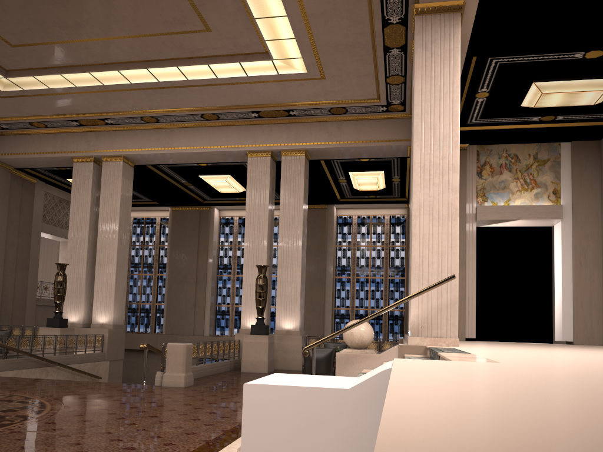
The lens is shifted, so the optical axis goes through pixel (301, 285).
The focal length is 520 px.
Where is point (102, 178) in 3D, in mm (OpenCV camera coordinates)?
(-6262, -3360, 16299)

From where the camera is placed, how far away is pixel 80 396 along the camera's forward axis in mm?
8009

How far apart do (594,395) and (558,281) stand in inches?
525

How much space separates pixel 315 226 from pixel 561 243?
1032 centimetres

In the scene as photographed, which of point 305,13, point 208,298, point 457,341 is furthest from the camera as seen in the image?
point 208,298

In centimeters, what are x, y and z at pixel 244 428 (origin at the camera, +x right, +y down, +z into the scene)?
(-36, 89, 325)

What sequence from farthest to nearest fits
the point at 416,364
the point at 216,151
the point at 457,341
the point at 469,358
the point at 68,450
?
the point at 216,151 > the point at 457,341 > the point at 68,450 > the point at 469,358 > the point at 416,364

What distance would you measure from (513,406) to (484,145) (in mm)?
14147

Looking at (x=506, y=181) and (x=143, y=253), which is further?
(x=143, y=253)

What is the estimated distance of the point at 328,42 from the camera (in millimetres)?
11159

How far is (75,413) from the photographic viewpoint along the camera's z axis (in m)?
6.58

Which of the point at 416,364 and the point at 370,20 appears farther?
the point at 370,20

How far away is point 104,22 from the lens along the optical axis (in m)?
10.9

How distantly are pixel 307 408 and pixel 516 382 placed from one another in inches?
53.0

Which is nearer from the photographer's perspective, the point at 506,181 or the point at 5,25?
the point at 5,25

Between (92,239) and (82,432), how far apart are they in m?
12.1

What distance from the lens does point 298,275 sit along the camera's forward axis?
14856 millimetres

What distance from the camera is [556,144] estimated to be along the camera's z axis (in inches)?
548

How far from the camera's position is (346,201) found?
21.4 meters

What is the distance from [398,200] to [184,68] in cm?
1102

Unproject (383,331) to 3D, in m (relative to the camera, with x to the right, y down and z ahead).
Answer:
(3.38, 1.89, 21.50)

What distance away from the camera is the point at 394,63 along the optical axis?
464 inches

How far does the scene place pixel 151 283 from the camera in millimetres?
23650
